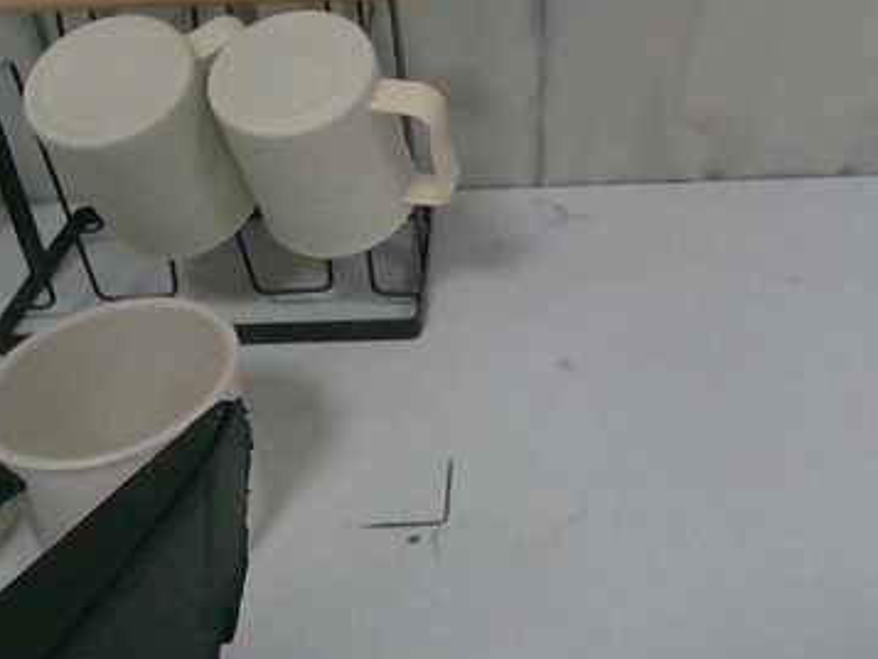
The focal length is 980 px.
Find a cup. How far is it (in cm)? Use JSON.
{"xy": [308, 106], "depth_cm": 41.4}
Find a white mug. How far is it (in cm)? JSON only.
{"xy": [104, 384], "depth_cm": 41.0}
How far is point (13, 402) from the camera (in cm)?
36.2
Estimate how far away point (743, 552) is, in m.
0.40
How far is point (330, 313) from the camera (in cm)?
52.7
